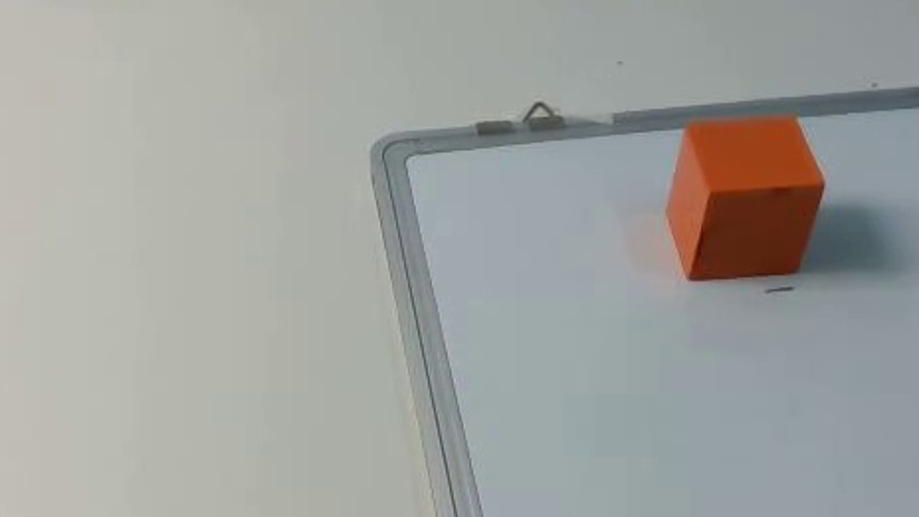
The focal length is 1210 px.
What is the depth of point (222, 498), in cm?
47.7
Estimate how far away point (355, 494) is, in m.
0.477
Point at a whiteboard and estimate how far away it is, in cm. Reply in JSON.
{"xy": [739, 482], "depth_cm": 47.3}
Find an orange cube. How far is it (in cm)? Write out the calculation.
Location: (749, 185)
Endpoints: (741, 119), (750, 275)
Size in the image = sqrt((750 - 741)^2 + (275 - 119)^2) = 156 px
True size ≈ 6.8 cm
Depth = focal length * true size / size in the image = 1210 * 6.8 / 156 = 52.7 cm
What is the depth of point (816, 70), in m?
0.672
